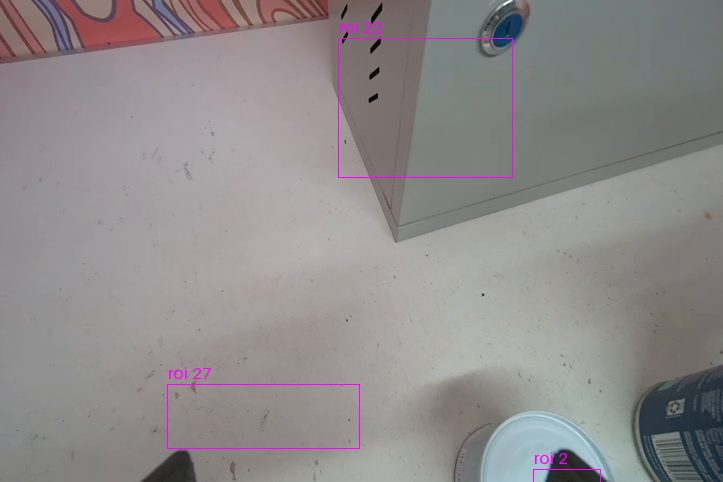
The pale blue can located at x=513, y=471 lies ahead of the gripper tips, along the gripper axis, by sixty-eight millimetres.
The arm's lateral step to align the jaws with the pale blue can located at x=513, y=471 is seventy-nine millimetres to the right.
